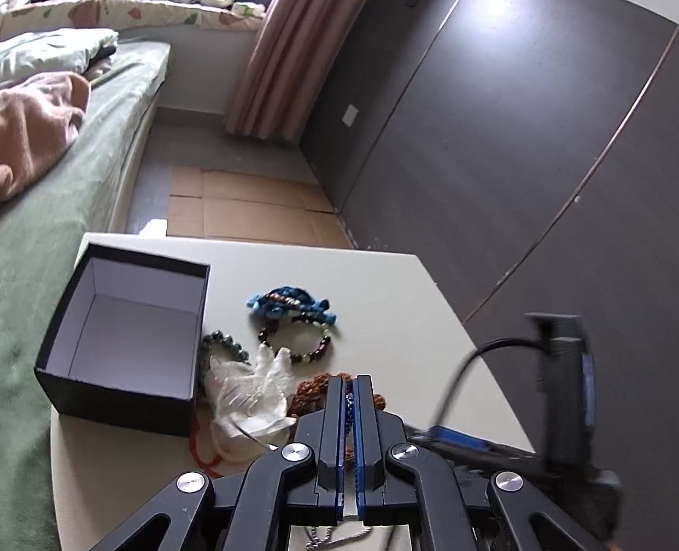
**Question:** Distance between point (371, 18) and point (240, 136) please
I need it in cm. Just the number.
**Answer:** 91

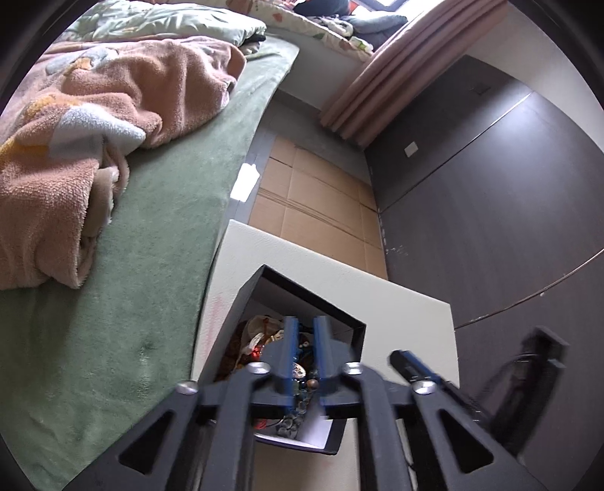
**Question:** Distance between point (338, 203) and point (119, 160) please
I need it in cm. Just the number.
**Answer:** 105

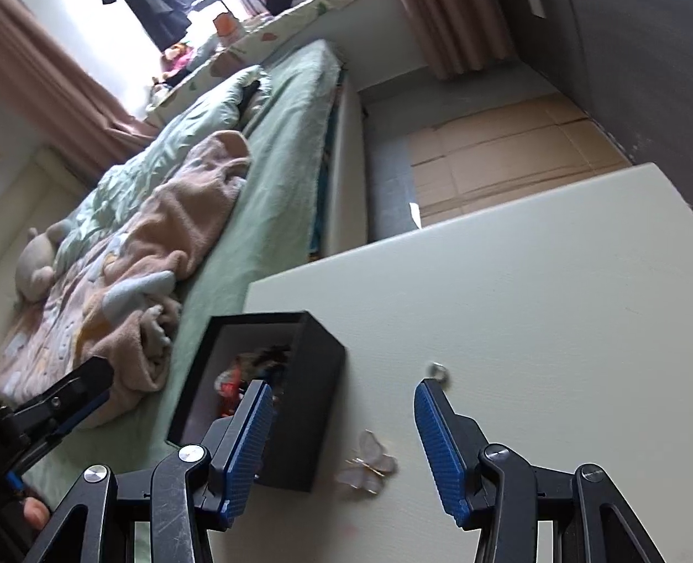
**Question:** Distance between point (179, 457) and point (143, 508) please
I need it in cm. Just the number.
**Answer:** 2

